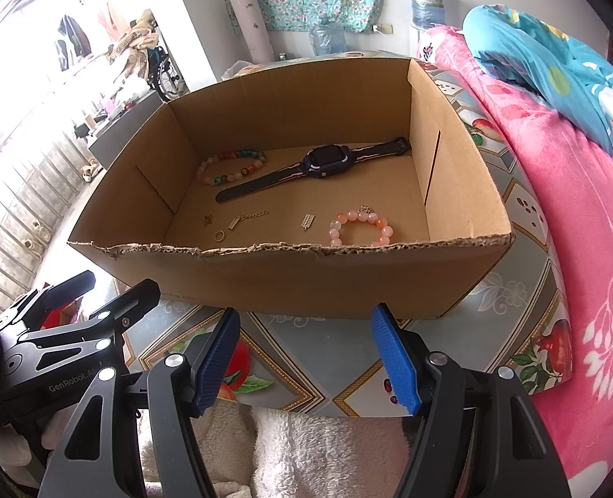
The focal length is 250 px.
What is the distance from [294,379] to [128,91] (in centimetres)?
193.3

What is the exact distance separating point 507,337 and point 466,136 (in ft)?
0.474

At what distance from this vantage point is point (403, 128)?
10.08 inches

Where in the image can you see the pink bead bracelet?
[362, 227]

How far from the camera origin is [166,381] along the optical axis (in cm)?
6.0

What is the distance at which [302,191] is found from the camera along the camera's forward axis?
0.855ft

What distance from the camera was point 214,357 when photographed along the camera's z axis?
0.080 metres

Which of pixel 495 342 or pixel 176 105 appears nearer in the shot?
pixel 495 342

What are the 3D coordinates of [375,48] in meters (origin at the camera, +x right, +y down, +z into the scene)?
(0.575, -1.656, 1.523)

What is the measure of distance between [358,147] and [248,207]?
149mm

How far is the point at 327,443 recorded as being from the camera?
0.479ft

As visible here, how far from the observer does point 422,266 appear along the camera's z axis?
93mm

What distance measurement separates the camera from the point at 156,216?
25.6 centimetres

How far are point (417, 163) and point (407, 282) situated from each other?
18.4cm

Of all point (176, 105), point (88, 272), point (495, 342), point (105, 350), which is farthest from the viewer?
point (176, 105)

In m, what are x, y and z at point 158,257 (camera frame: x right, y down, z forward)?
(-0.078, 0.005, 0.116)

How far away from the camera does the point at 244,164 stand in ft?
1.003

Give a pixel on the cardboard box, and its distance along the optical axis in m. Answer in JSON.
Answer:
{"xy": [291, 280], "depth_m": 0.119}

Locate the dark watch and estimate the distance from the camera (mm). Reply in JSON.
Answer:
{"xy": [319, 168], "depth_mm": 256}

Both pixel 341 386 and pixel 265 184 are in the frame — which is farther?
pixel 265 184
